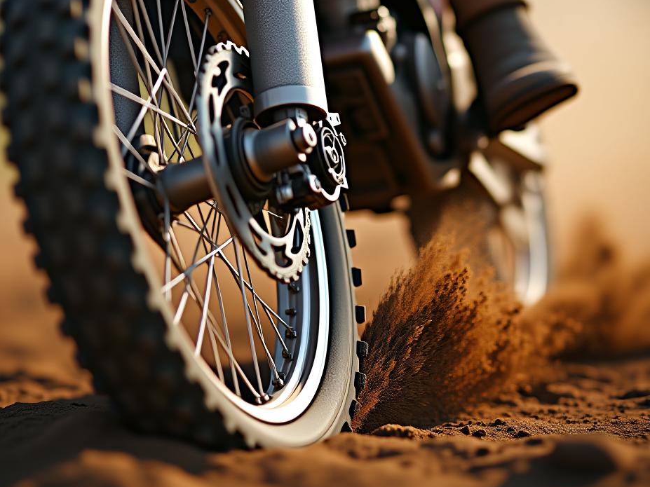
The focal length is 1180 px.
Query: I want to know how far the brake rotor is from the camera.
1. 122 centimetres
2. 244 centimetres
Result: 1. 122 centimetres
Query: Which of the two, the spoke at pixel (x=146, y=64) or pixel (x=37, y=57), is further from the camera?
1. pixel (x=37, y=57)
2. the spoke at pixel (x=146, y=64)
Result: 2. the spoke at pixel (x=146, y=64)
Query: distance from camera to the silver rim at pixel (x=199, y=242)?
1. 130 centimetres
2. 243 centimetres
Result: 1. 130 centimetres
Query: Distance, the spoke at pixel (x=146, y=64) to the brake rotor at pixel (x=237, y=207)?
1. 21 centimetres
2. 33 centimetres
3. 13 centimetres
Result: 1. 21 centimetres
